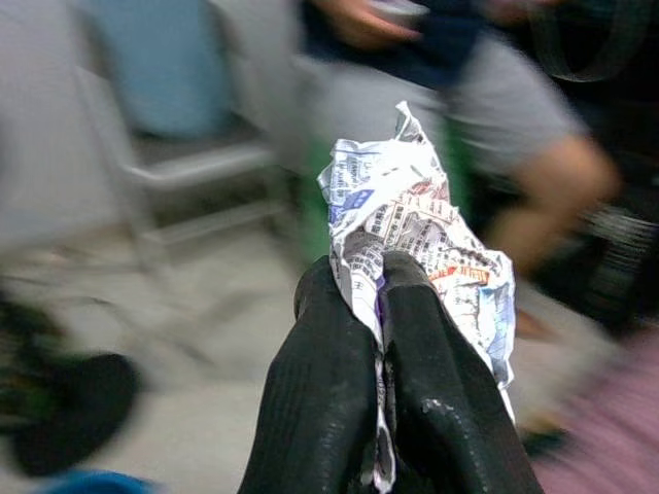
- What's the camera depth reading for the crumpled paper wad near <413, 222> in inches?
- 4.1 inches.
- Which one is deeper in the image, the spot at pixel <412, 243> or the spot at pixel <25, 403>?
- The spot at pixel <25, 403>.
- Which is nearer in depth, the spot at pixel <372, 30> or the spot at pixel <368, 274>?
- The spot at pixel <368, 274>.
